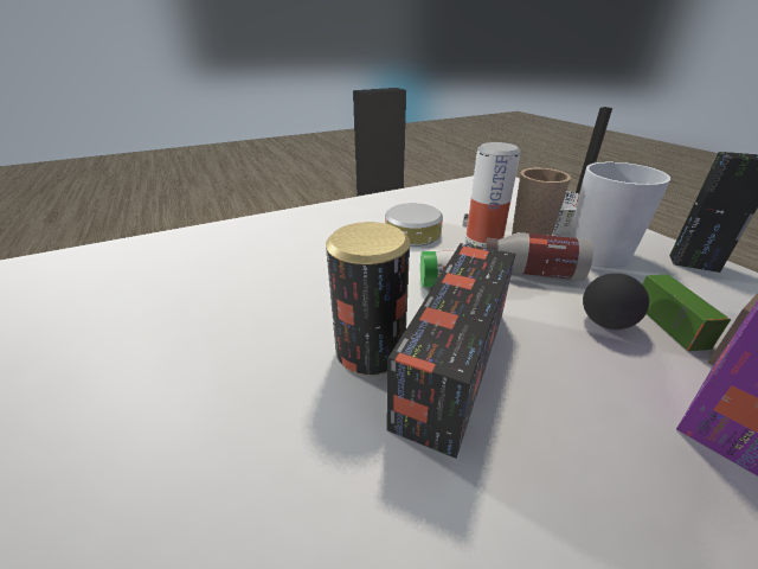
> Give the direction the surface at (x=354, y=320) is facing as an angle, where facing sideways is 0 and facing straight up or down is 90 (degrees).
0
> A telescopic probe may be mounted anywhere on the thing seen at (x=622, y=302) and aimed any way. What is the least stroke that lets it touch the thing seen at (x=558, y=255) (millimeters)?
36
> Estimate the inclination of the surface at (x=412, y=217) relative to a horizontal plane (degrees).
1
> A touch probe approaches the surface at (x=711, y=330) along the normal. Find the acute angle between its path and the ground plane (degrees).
0
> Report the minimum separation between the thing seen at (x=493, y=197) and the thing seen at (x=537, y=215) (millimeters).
10
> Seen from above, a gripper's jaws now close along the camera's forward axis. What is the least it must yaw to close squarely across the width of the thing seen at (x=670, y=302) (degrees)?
85
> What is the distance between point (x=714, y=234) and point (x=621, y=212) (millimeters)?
126
